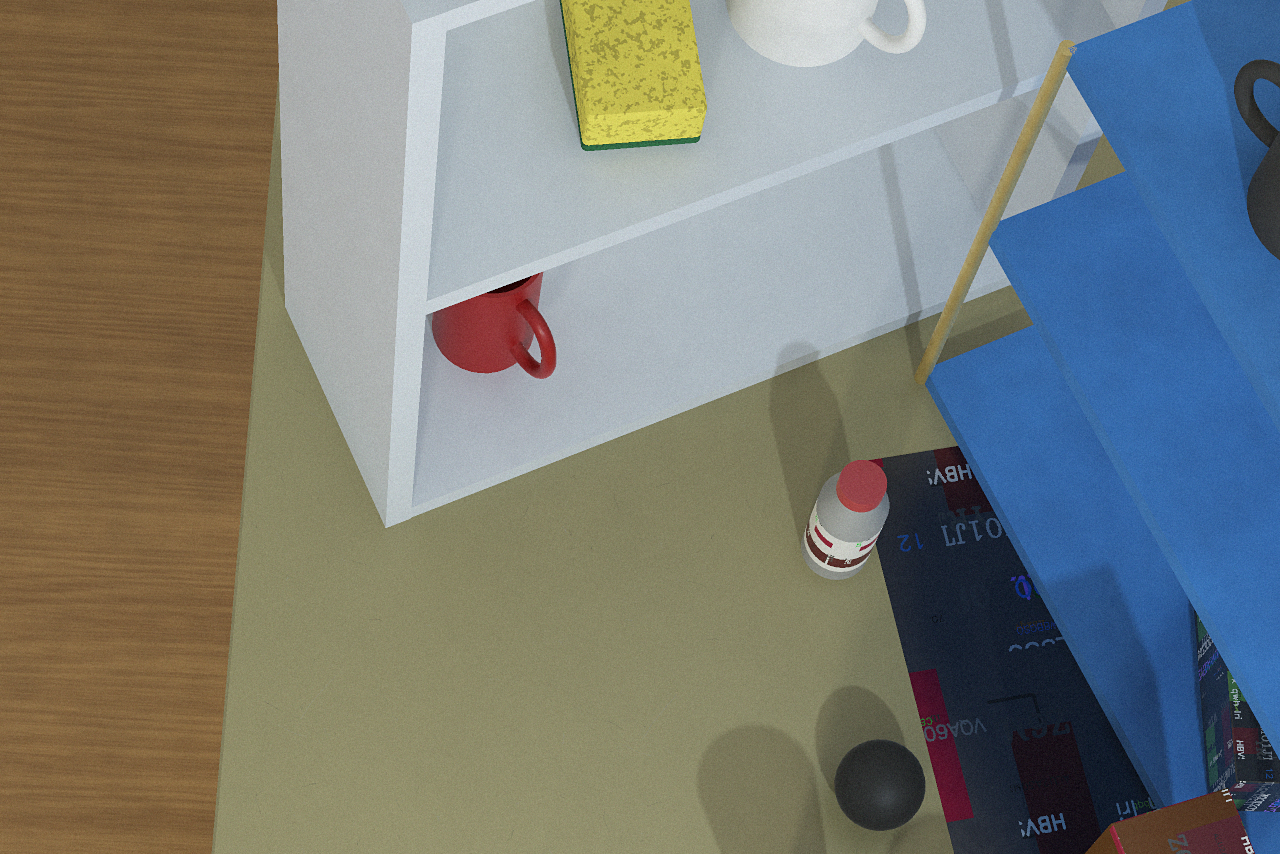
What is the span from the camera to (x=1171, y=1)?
216.6 centimetres

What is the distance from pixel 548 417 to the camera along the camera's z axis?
197.2 cm

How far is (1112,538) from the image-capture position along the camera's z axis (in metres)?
1.979

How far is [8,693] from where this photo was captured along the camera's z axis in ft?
9.370

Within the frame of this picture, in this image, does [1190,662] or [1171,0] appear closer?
[1190,662]

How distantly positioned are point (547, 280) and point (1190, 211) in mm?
543

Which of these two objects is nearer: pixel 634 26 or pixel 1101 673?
pixel 634 26

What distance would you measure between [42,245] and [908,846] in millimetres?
1448

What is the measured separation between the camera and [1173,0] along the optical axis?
2.166 m

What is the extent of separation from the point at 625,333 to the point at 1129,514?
35.2 cm

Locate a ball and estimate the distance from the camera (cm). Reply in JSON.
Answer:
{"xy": [879, 785], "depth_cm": 185.5}

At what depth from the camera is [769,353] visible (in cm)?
200.6

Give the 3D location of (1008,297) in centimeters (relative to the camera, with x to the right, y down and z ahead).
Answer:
(25.1, -8.8, 205.9)

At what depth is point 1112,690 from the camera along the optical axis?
1.937 meters

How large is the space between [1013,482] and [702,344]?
0.224 m

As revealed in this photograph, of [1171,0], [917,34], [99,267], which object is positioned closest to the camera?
[917,34]

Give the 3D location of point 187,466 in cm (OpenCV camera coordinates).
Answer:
(-44.3, 3.9, 296.4)

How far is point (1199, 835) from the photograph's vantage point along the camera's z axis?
1.724 metres
